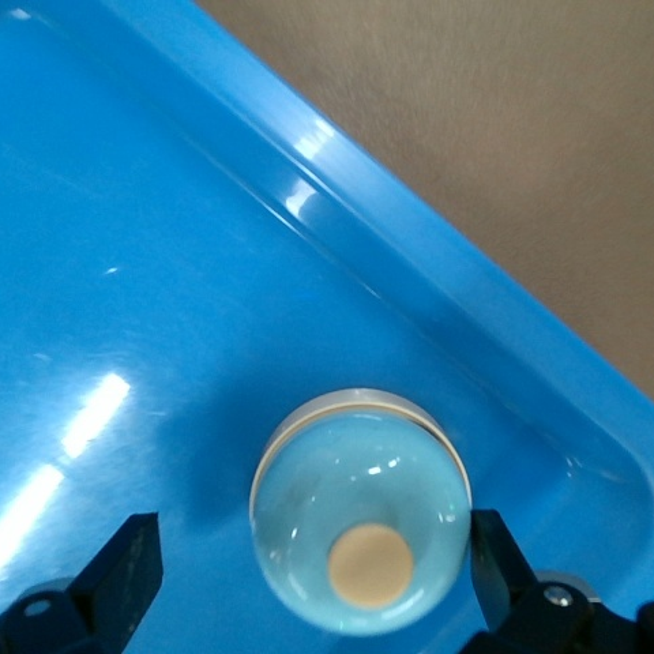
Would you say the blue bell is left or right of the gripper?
Right!

